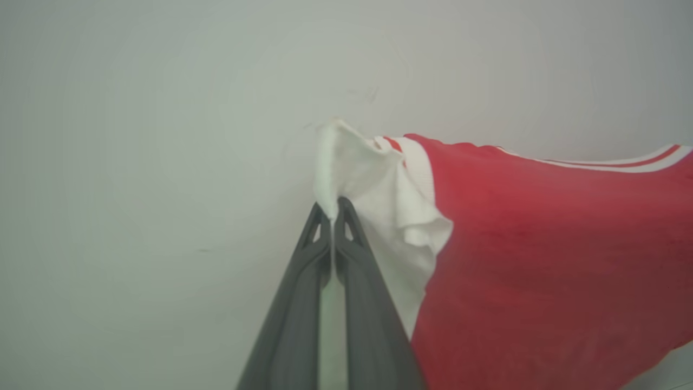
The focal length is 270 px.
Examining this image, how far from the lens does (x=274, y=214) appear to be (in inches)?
8.76

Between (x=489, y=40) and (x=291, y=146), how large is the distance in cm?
17.5

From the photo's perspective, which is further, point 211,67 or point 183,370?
point 183,370

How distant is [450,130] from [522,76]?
0.239 ft

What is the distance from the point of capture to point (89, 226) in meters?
0.21

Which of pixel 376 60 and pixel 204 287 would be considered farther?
pixel 204 287

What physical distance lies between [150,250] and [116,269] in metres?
0.04

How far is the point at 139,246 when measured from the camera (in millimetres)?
218

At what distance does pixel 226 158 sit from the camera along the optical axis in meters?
0.20

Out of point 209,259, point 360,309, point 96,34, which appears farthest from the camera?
point 209,259

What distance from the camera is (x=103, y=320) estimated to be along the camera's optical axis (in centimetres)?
23.5

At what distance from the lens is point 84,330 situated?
0.773ft

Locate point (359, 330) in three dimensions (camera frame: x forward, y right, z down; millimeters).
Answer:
(59, 3, 32)

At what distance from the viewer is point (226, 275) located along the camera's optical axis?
234mm

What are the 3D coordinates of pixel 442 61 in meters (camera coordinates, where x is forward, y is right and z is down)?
(0.202, 0.075, -0.096)

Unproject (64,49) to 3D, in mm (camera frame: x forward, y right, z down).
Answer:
(171, -194, -94)

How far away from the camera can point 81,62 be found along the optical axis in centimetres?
17.5

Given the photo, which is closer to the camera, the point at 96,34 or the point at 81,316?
the point at 96,34

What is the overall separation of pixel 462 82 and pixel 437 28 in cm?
4.5

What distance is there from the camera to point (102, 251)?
0.21m

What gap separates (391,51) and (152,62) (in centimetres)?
17.0

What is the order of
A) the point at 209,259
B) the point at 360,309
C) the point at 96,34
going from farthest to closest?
1. the point at 209,259
2. the point at 96,34
3. the point at 360,309

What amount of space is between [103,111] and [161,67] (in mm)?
55
